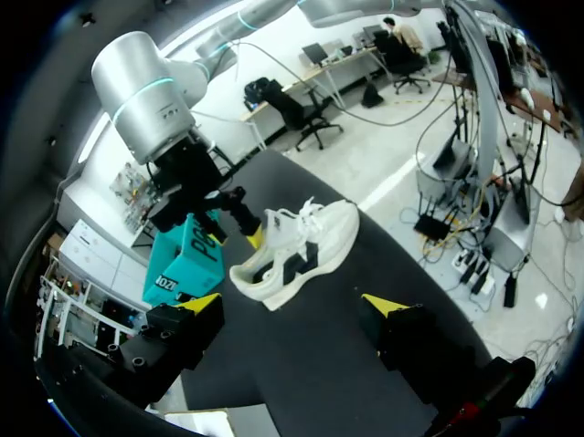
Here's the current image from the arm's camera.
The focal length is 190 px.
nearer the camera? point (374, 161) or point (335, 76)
Point (374, 161)

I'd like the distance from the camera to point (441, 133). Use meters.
1.32m

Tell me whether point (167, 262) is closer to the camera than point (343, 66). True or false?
True

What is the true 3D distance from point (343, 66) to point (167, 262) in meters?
4.12m

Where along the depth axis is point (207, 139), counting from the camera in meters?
2.76m

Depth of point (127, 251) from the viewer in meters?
2.45m

